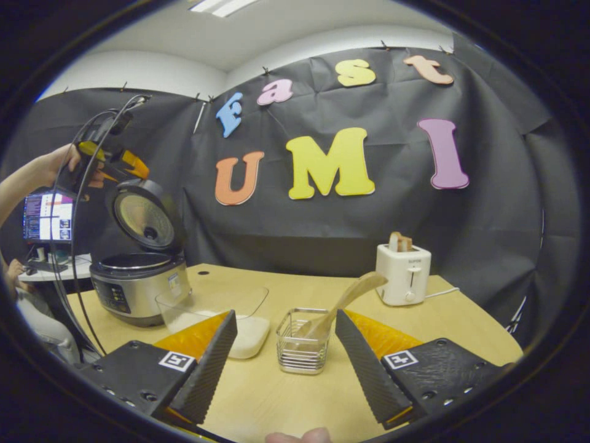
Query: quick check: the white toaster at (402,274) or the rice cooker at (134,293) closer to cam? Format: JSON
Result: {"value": "rice cooker"}
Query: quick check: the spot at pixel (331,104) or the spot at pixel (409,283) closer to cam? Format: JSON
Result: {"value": "spot at pixel (409,283)"}
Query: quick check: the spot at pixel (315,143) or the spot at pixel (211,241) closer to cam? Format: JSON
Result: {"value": "spot at pixel (315,143)"}
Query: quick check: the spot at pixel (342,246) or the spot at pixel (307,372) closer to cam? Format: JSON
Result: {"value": "spot at pixel (307,372)"}
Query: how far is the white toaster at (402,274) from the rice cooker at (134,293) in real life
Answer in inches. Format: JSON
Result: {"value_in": 25.1}
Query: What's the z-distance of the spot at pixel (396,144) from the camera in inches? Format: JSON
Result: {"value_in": 25.0}
